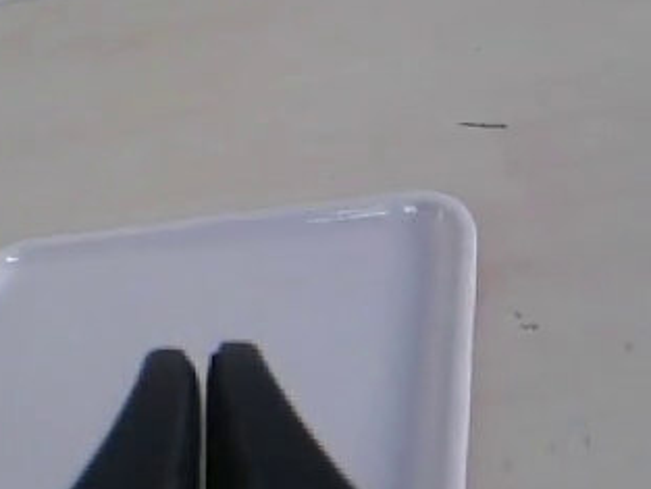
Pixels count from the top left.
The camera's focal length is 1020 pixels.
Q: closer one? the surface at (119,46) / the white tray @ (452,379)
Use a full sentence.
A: Comparing the surface at (119,46) with the white tray @ (452,379), the nearer to the camera is the white tray @ (452,379).
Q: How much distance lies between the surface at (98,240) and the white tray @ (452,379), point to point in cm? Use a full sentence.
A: Measured point to point, the surface at (98,240) and the white tray @ (452,379) are 20.6 centimetres apart.
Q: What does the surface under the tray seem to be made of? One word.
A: Wood
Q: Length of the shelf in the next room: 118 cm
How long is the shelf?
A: The shelf is 118 cm long.
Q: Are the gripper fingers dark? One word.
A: Yes
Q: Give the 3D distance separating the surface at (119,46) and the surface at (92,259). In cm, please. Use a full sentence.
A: The vector from the surface at (119,46) to the surface at (92,259) has a length of 20.8 centimetres.
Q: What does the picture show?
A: A shiny white tray with rounded corners lies on a pale, marked surface, with dark gripper fingers in front of it.
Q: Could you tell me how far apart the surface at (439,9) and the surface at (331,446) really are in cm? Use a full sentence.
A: Taking depth into account, the surface at (439,9) and the surface at (331,446) are 28.0 centimetres apart.
